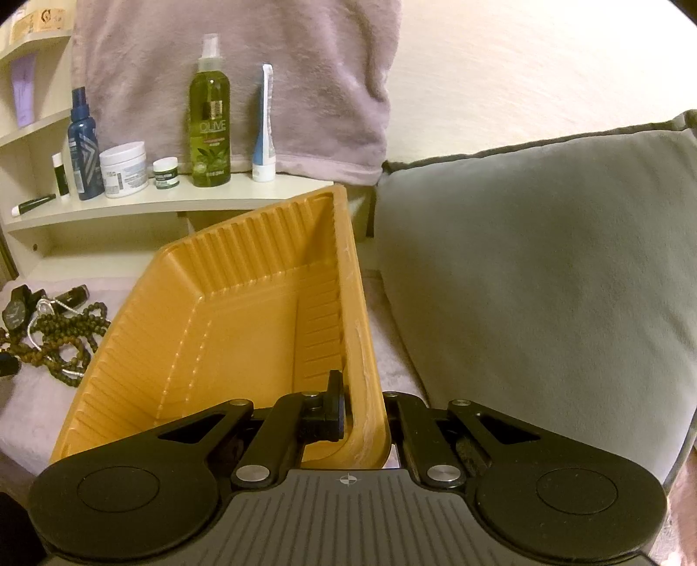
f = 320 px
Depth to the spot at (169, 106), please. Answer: 29.5 cm
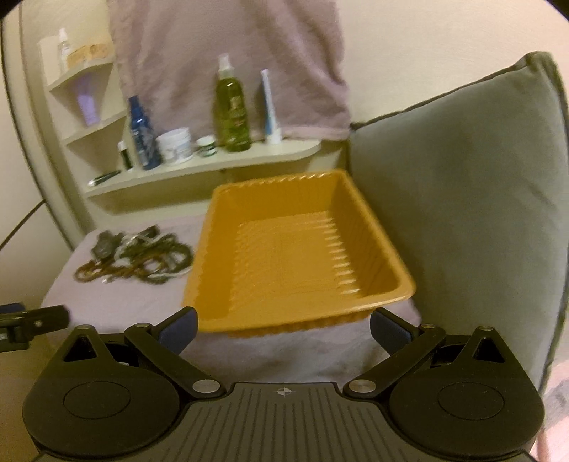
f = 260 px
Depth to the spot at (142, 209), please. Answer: 55.6 cm
